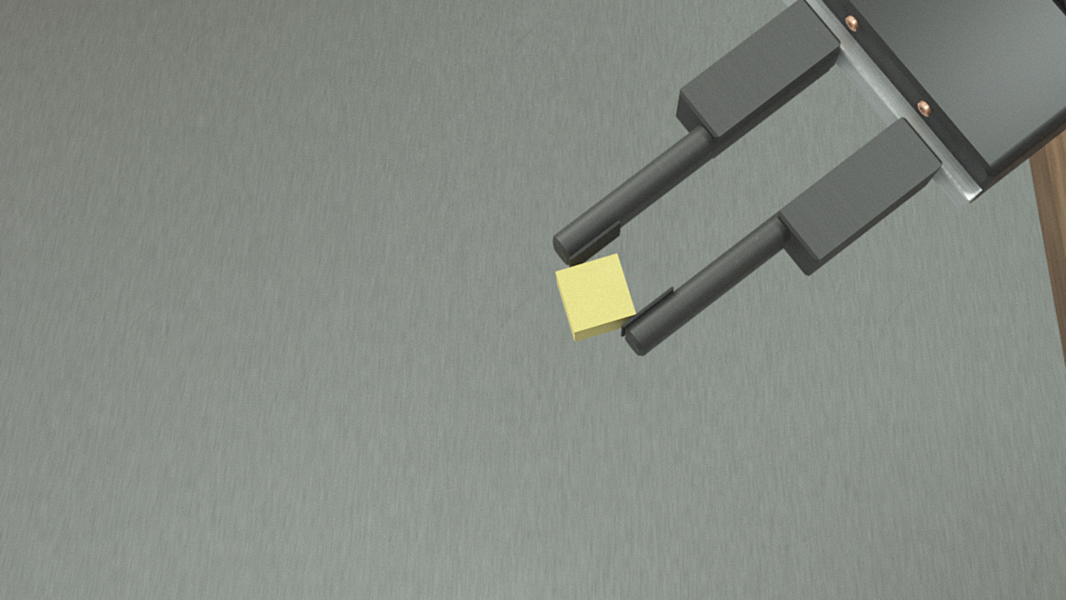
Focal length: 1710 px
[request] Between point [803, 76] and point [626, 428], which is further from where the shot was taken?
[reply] point [626, 428]
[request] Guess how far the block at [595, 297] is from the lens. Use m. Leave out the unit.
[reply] 0.511
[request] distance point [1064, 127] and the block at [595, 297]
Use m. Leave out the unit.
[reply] 0.155
